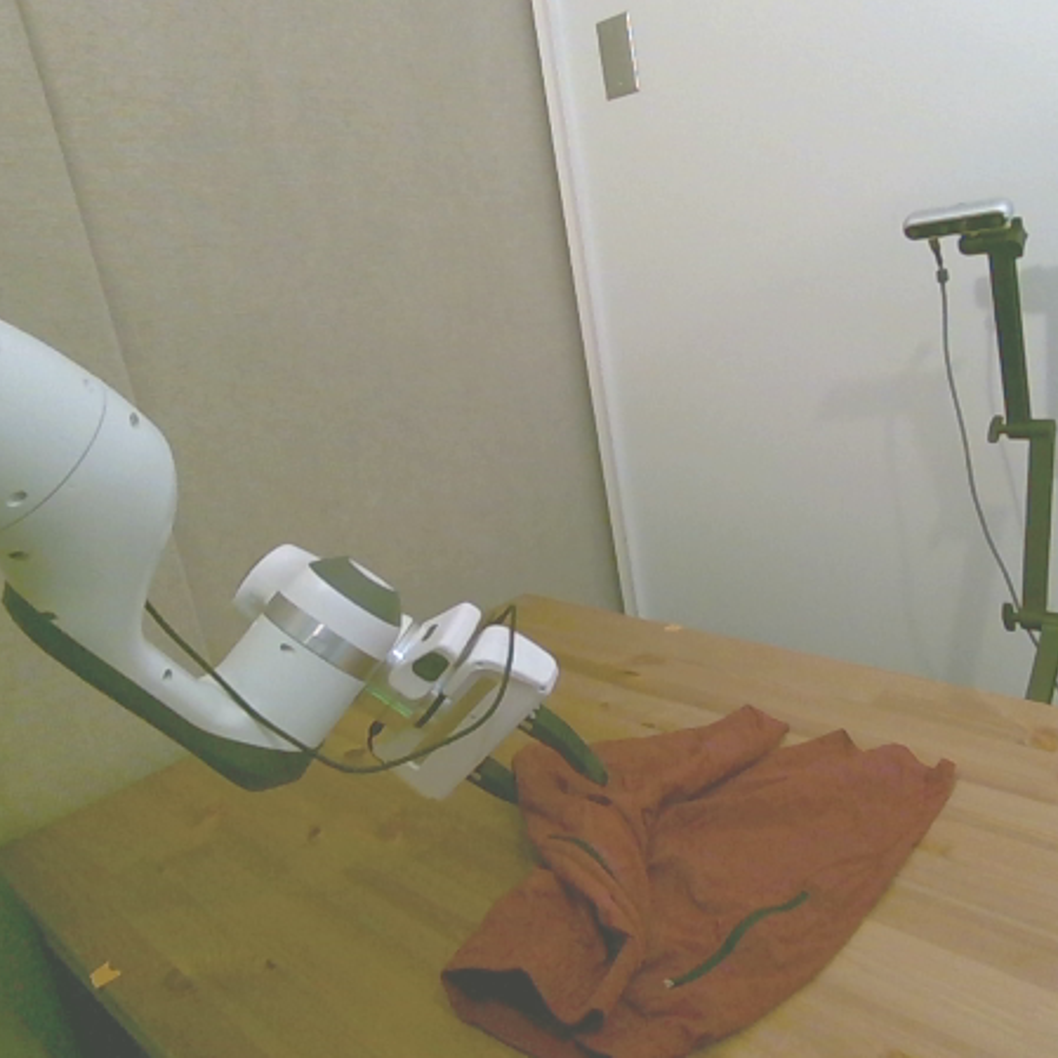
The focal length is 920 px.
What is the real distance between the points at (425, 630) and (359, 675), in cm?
11.0
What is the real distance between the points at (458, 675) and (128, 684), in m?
0.255
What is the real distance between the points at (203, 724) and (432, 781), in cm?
26.6
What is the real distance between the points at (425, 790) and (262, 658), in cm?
25.6
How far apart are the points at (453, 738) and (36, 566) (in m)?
0.392
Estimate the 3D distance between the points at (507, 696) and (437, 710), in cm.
6.4
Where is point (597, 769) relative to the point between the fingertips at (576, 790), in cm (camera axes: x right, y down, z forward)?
2.1, -2.7, -2.5
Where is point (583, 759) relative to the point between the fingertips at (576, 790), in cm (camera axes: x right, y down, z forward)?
0.9, -3.8, -3.3
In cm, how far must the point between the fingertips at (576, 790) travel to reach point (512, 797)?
6.0
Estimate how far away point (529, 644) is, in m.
0.796
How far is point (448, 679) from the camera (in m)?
0.776
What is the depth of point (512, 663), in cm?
76.9
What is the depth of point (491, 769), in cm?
85.2
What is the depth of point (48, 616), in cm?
53.3
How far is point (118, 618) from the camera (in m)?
0.553
